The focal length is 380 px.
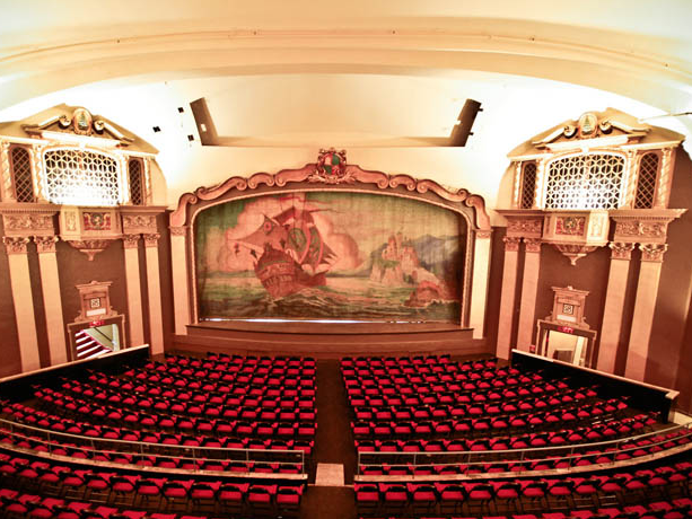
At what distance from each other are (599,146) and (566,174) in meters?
1.42

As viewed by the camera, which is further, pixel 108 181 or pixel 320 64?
pixel 108 181

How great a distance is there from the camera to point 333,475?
24.8ft

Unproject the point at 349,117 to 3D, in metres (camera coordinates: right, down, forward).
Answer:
(0.07, -5.15, 14.11)

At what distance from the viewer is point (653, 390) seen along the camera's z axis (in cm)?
1141

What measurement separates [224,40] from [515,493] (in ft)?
37.4

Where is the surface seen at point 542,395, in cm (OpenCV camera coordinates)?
(570, 399, 1126)

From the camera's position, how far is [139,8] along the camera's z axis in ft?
26.4

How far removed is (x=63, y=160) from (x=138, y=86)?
3.99 meters

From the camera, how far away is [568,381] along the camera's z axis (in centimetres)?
1295

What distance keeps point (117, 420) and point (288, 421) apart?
426 centimetres

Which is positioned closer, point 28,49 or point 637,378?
point 28,49

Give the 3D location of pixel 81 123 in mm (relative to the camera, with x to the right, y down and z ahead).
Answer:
(-9004, -4608, 12641)

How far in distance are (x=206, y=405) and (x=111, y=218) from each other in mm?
8356

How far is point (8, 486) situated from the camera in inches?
267

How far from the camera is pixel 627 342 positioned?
517 inches

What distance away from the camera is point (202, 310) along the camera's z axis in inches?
641

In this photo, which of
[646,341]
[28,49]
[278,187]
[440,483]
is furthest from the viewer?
[278,187]

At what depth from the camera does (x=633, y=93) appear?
10349 mm

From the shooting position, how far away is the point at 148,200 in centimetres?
1472

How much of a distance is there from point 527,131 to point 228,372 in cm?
1361

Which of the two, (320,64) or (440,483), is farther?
(320,64)

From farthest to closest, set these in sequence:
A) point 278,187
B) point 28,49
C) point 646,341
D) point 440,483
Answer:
point 278,187 → point 646,341 → point 28,49 → point 440,483
